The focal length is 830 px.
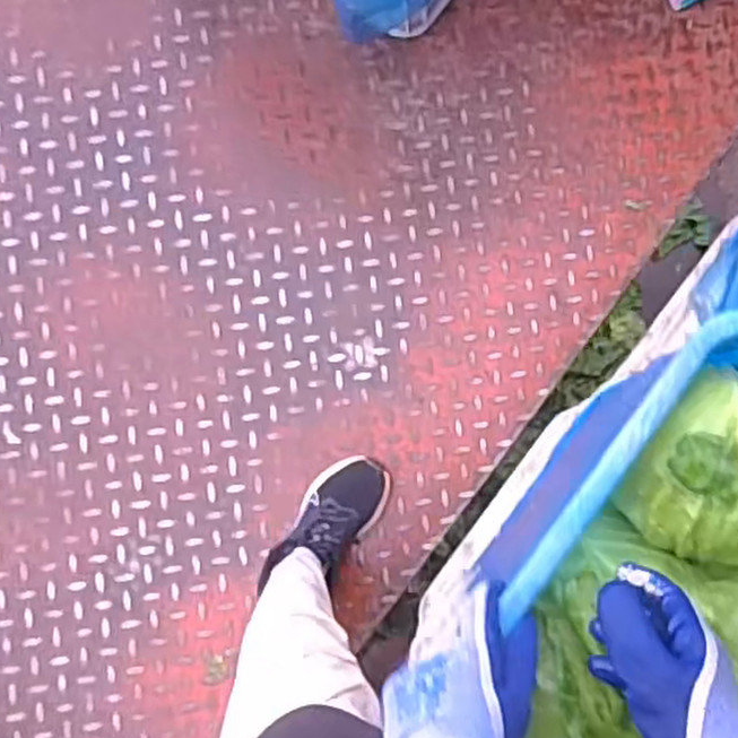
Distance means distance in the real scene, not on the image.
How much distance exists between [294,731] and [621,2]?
1.12 metres

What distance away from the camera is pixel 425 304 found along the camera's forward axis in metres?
1.26

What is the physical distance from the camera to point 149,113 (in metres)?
1.33

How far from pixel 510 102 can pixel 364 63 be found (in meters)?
0.22

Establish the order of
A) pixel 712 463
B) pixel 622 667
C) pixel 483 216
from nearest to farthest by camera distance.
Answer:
pixel 622 667 < pixel 712 463 < pixel 483 216

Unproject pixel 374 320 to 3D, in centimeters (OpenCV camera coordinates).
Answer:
(1.9, -6.6, 126.4)

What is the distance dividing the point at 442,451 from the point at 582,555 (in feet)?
2.03

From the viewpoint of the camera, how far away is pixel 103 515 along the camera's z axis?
1.26 m

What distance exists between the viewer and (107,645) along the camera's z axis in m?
1.23

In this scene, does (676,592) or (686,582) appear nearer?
(676,592)

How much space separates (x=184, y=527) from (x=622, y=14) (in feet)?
3.29

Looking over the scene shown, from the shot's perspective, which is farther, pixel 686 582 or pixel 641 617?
pixel 686 582

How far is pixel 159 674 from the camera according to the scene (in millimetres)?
1220

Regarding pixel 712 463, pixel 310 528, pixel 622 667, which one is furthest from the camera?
pixel 310 528

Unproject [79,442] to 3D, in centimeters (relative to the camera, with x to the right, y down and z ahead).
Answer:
(-39.0, 11.3, 128.1)

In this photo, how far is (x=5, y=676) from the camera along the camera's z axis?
4.059ft

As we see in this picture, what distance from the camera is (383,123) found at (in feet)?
4.27

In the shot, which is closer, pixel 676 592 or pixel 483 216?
pixel 676 592

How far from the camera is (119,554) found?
4.109ft

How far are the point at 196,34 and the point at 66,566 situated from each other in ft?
2.57

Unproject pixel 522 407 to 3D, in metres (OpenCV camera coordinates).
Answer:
(0.236, 0.060, 1.229)

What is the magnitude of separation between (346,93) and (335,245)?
0.744 ft

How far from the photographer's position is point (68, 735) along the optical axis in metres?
1.23
